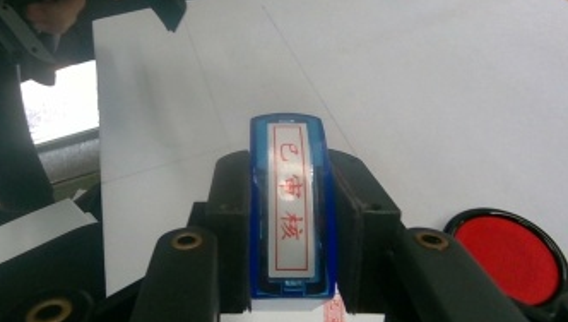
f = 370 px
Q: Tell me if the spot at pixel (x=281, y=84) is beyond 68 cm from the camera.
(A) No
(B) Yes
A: (A)
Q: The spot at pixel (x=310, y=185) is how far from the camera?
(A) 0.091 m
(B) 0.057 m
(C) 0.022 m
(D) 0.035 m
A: (A)
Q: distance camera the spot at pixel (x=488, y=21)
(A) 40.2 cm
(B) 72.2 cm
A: (A)
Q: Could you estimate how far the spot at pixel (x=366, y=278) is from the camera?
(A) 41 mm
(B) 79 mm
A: (B)
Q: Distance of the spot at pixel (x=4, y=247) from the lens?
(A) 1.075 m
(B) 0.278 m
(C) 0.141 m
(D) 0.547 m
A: (B)
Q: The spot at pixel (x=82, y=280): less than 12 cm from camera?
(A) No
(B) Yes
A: (A)
